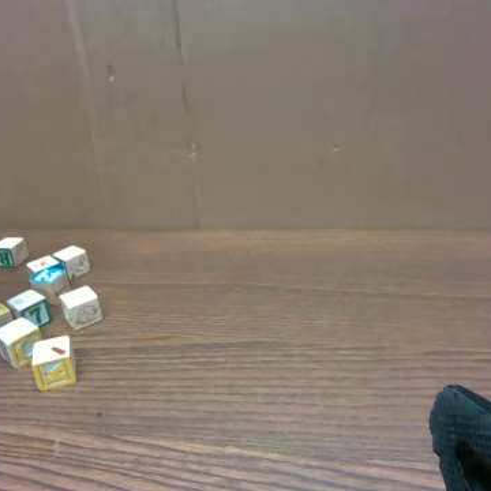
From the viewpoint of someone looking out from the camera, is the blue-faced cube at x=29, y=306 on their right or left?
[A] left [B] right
A
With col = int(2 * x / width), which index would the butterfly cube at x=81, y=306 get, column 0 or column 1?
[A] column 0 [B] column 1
A
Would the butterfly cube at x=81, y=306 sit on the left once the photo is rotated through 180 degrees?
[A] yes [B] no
B
